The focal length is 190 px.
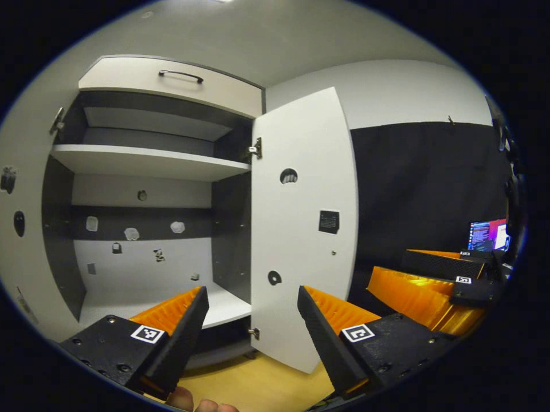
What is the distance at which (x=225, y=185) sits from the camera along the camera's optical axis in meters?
0.574

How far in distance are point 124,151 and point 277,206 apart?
34.4 centimetres

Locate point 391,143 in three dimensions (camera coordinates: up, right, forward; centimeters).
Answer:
(58.3, 98.9, 123.4)

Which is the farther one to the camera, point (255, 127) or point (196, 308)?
point (255, 127)

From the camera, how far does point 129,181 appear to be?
0.440m

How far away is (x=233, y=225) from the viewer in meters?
0.528

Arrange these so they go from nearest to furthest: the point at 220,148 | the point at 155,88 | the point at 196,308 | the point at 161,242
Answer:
the point at 196,308 → the point at 155,88 → the point at 161,242 → the point at 220,148

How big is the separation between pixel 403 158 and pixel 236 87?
135.4 cm

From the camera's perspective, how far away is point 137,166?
1.160 feet

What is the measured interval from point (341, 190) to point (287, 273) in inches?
8.63

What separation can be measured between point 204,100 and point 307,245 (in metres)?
0.432

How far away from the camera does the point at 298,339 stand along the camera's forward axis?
320 mm

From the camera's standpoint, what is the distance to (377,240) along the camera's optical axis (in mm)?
1122

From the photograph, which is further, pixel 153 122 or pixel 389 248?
pixel 389 248

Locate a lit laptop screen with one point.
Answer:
(486, 234)

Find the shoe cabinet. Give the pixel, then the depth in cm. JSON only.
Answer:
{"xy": [144, 163], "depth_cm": 33.8}

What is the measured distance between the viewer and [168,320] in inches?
2.89

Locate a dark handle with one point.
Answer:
(179, 74)

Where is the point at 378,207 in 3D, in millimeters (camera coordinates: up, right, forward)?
(-9, 743, 1165)

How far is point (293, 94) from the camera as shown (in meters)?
1.741
